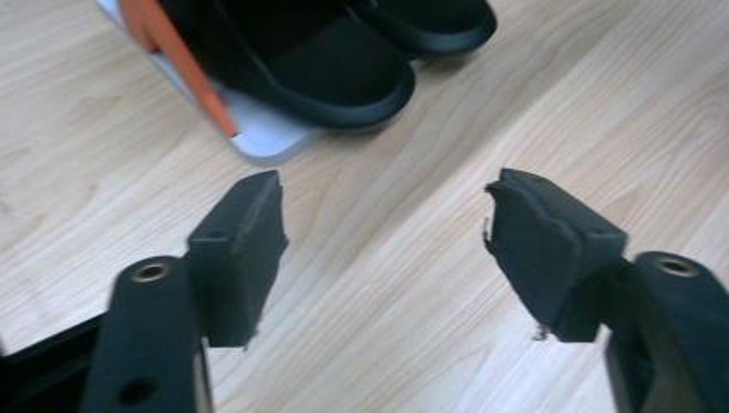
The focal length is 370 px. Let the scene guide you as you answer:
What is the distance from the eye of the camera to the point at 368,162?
24.6cm

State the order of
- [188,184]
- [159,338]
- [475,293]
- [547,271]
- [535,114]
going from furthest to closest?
[535,114], [188,184], [475,293], [547,271], [159,338]

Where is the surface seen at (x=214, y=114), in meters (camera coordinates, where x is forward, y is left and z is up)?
(0.231, 0.093, 0.057)

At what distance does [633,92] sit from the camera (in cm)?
28.1

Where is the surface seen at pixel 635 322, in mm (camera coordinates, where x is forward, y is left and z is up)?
(66, -49, -21)

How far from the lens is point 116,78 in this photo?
28.1 cm

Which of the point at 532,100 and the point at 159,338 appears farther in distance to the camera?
the point at 532,100

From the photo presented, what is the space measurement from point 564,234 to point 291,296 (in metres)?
0.157

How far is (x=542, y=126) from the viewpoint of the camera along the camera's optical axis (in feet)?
0.862

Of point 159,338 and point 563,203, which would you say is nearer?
point 159,338

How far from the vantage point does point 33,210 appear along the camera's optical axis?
227mm

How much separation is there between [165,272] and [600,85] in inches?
12.75

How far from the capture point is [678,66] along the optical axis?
295 mm

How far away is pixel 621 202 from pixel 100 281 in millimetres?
314

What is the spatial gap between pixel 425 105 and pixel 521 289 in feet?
0.661

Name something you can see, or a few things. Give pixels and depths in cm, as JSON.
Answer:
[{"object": "slippers", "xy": [344, 69], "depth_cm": 23.4}]

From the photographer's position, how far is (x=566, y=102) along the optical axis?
27.5cm

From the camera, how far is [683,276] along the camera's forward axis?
0.214 feet
